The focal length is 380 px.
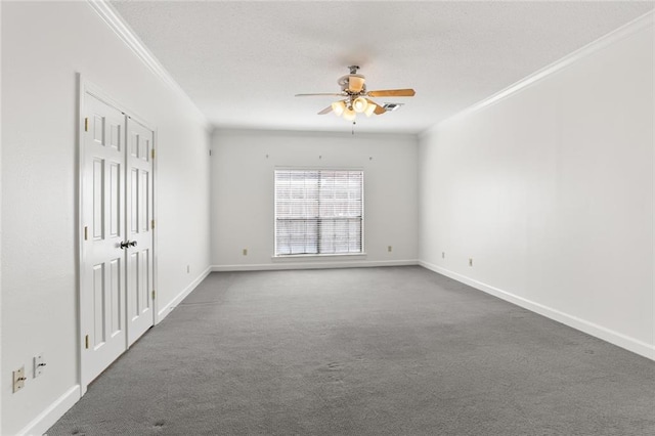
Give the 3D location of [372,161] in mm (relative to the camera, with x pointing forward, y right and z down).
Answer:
(7832, 916, -1168)

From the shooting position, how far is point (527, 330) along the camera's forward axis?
3.80m

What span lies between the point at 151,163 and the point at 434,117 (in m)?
4.55

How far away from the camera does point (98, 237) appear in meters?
2.74

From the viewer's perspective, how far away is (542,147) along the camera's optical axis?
4.30 m

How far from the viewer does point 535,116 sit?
14.5 ft

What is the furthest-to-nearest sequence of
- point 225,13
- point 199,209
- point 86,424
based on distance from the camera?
point 199,209, point 225,13, point 86,424

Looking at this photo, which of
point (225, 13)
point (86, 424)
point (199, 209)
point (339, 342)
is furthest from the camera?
point (199, 209)

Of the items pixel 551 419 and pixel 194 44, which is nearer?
pixel 551 419

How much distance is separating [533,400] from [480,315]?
6.39ft

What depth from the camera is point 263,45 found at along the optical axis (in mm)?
3500

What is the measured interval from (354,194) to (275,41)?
185 inches

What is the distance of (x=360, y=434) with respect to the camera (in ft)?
6.74

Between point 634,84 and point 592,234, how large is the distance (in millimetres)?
1351

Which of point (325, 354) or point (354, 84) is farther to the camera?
point (354, 84)

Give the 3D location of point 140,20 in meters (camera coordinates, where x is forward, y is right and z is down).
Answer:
(3.04, -1.49, -1.57)

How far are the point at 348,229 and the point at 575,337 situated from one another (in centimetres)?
473

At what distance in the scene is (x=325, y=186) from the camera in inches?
305

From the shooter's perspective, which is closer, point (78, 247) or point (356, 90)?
point (78, 247)

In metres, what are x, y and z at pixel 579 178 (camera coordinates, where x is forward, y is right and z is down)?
(3.76, 2.49, -0.39)

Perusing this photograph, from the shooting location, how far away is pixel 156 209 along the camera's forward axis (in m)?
3.96

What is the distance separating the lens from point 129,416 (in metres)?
2.23

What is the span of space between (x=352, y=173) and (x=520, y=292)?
408cm
